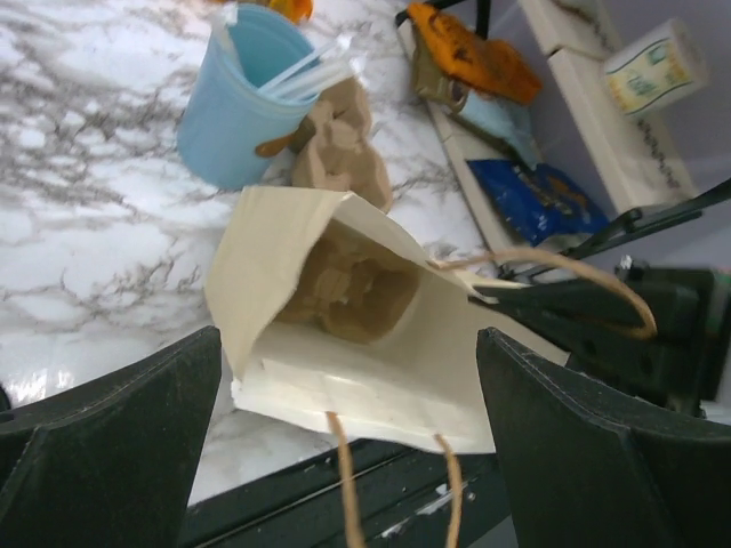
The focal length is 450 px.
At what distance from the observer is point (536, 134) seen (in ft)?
3.05

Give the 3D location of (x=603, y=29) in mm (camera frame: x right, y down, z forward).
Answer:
(377, -402, 709)

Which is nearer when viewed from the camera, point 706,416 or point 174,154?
point 706,416

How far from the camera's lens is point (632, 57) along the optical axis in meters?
0.60

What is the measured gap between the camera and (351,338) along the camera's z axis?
0.44m

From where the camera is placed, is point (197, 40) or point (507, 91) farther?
point (507, 91)

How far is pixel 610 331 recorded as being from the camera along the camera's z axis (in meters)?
0.23

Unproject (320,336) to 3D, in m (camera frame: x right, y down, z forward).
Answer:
(-0.046, 0.054, 0.429)

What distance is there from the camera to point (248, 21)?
0.42 metres

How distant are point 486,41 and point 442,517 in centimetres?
83.3

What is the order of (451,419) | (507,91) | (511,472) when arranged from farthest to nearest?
(507,91), (451,419), (511,472)

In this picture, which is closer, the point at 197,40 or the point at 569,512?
the point at 569,512

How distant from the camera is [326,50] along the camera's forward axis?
1.368ft

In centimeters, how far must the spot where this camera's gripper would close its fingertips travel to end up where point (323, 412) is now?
11.2

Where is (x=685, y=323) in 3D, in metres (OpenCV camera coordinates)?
(0.142, 0.020, 0.198)

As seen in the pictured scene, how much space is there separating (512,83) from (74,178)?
737 millimetres

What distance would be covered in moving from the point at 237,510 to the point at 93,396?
37.6 cm

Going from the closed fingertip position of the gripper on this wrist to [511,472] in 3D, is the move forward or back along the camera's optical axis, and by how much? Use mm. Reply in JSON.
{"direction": "back", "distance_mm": 34}

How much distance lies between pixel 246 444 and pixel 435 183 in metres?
0.48

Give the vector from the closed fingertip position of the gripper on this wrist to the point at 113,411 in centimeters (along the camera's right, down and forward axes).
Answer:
(-4.3, 0.7, -6.4)

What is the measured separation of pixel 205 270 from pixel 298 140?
0.640 ft

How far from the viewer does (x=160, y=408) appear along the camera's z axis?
104 mm

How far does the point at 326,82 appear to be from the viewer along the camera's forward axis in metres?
0.41

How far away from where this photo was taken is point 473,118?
28.37 inches

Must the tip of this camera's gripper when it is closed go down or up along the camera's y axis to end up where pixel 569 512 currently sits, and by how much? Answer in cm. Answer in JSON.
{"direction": "down", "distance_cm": 2.4}

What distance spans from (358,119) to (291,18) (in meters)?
0.22

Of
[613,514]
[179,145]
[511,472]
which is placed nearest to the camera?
[613,514]
